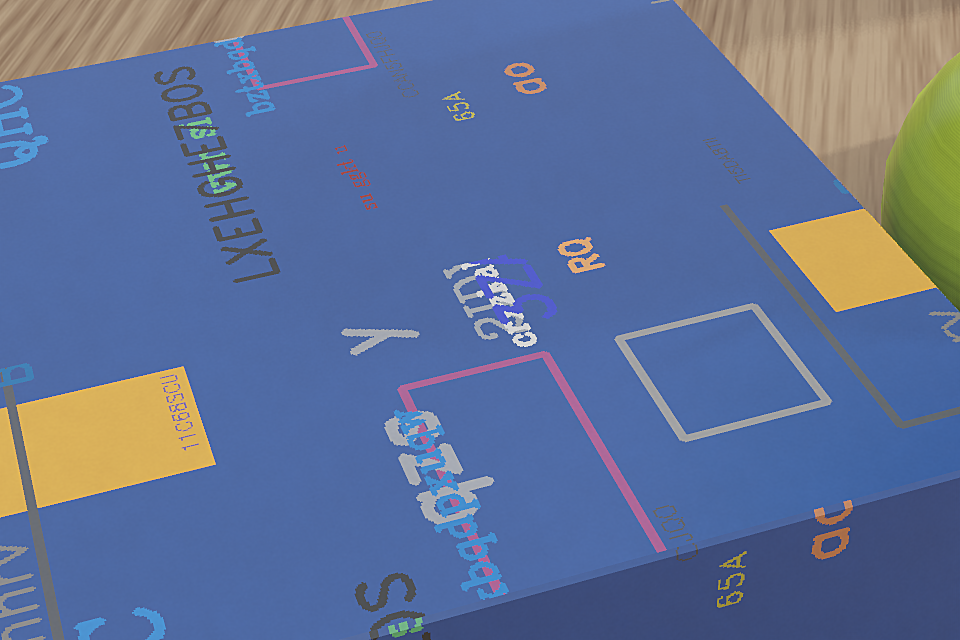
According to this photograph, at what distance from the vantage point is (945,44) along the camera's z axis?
1.596 feet

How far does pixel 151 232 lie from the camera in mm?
336

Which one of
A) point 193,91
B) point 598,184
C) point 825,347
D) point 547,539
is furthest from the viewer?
point 193,91

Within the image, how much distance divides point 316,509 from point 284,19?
0.264 meters

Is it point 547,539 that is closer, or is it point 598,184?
point 547,539

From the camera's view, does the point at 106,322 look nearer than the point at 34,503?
No

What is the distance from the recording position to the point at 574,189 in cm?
34.2

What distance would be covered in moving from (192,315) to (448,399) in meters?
0.052

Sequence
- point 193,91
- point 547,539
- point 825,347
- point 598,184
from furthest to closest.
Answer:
point 193,91
point 598,184
point 825,347
point 547,539

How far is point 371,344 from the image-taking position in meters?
0.307

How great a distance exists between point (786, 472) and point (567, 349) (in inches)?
1.80

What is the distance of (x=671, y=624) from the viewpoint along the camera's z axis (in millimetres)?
275

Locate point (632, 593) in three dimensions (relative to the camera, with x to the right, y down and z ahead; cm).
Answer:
(2.3, 4.1, 26.8)

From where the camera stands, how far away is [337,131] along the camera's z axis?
1.187ft

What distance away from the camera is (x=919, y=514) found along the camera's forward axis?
0.279 metres

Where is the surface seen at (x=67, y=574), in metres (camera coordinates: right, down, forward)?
(-0.061, 0.038, 0.266)

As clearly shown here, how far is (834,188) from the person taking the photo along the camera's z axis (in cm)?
34.0

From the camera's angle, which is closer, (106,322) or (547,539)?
(547,539)

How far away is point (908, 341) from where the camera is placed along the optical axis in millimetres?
303

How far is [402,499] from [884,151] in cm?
21.5

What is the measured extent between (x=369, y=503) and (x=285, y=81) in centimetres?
13.1

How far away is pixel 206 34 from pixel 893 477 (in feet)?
0.946

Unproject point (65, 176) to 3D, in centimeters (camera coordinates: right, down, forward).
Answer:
(-8.2, -2.8, 35.2)
